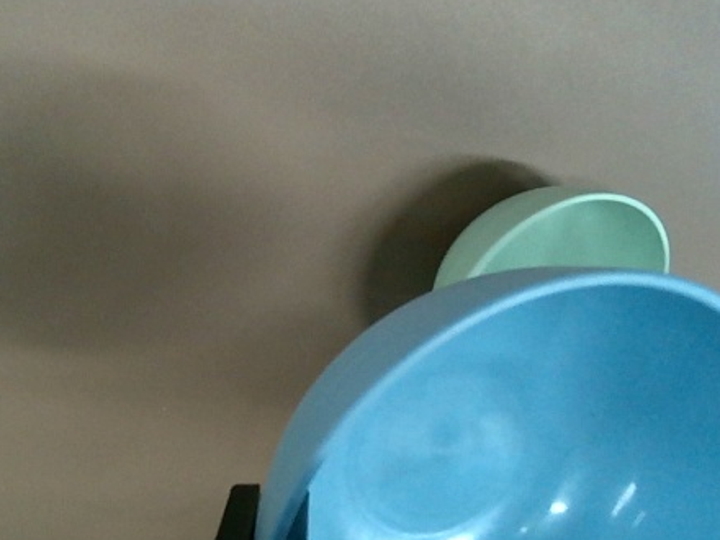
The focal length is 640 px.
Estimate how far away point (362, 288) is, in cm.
35.6
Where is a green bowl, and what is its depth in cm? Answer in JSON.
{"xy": [557, 234], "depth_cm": 33.1}
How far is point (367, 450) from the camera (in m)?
0.188
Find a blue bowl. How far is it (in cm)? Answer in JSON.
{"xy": [549, 463], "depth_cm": 20.1}
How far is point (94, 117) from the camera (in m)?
0.267
